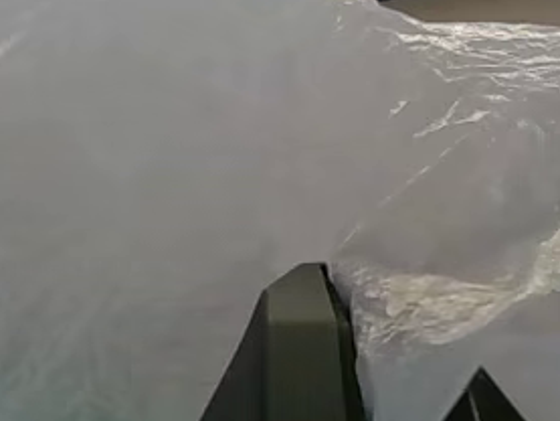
I want to know how far point (294, 282) is from the camera. (in millimeters) Return JSON.

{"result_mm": 86}

For this image, determine the depth of point (312, 278). (in millimeters) Return JSON.

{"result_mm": 87}

Determine the distance from point (415, 284) to point (294, 282). (in millimeters) Return JSON.

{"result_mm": 13}

Camera distance of point (340, 260) (millimeters)? Return JSON.

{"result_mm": 92}

please estimate depth for point (310, 377)
(in millimeters) Return JSON.

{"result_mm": 69}

Need depth of point (480, 302) from the camera. (in millimeters) Return JSON.

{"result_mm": 80}

Say the depth of point (284, 361). (in millimeters) Return JSON.

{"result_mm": 71}

In this photo, does point (415, 284) lie less than 36mm from the point the shot was taken from? Return JSON.

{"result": false}

